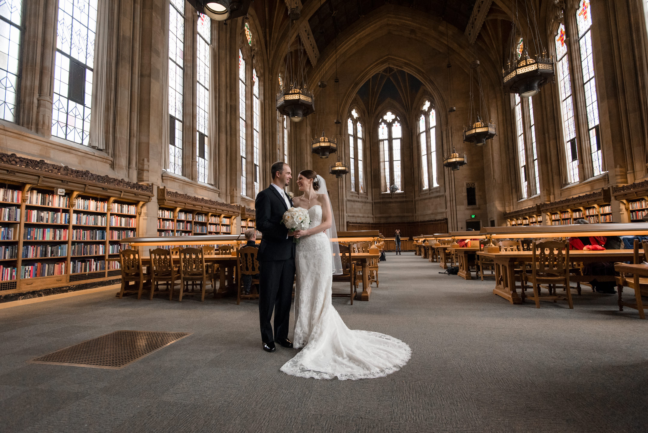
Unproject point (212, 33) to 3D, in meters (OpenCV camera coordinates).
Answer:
(-4.21, -6.92, 12.41)

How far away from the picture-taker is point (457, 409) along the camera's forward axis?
1.67 metres

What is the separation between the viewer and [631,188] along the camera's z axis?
8688mm

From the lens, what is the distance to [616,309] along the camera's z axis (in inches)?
164

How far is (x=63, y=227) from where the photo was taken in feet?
20.8

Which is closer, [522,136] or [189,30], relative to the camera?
[189,30]

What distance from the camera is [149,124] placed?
8.43 meters

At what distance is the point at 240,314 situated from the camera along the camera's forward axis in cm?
428

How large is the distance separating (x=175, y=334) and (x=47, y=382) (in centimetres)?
119

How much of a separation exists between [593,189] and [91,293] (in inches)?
581

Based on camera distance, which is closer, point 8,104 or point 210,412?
point 210,412

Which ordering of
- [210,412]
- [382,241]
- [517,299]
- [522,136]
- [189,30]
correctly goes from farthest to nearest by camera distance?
[522,136] → [382,241] → [189,30] → [517,299] → [210,412]

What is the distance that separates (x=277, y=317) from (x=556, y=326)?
2881mm

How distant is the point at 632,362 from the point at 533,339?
2.29 feet

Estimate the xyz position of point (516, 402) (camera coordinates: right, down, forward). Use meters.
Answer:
(1.02, 0.99, 1.74)

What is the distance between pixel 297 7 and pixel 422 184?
48.7ft

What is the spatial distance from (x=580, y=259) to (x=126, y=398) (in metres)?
5.39

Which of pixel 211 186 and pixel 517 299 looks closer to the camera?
pixel 517 299

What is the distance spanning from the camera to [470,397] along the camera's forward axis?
1.81 metres

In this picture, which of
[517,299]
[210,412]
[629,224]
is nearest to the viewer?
[210,412]

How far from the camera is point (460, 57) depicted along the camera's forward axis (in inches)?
819

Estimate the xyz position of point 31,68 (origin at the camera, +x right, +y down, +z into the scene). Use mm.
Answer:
(-5368, -2720, 6020)

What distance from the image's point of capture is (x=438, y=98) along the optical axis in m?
22.0
